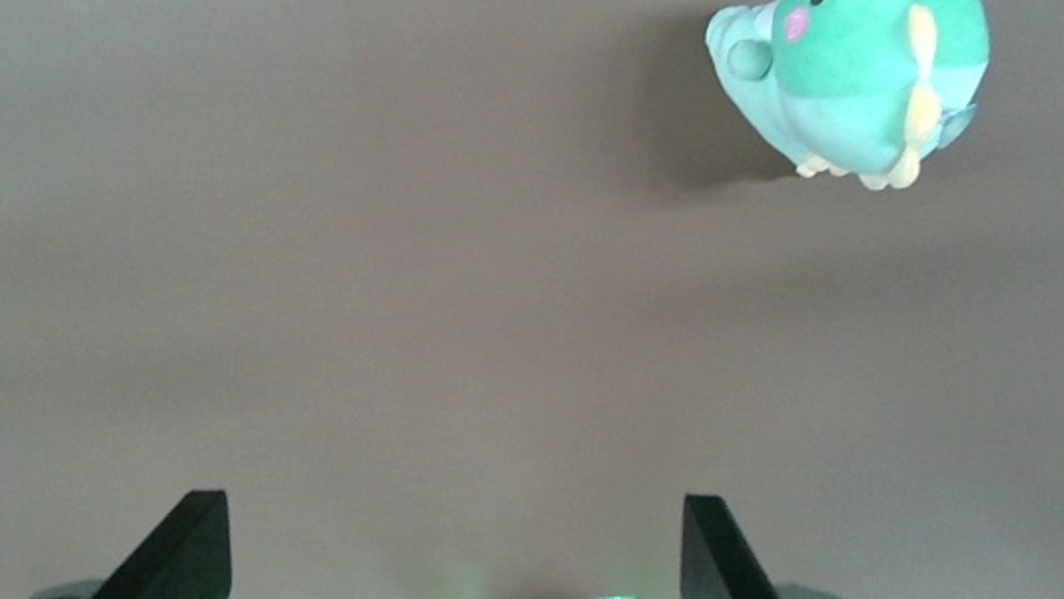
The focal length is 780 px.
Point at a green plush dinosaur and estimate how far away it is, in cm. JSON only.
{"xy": [859, 50], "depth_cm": 39.3}
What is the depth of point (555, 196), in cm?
57.6
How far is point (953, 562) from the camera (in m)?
0.665
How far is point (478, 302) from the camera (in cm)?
59.8
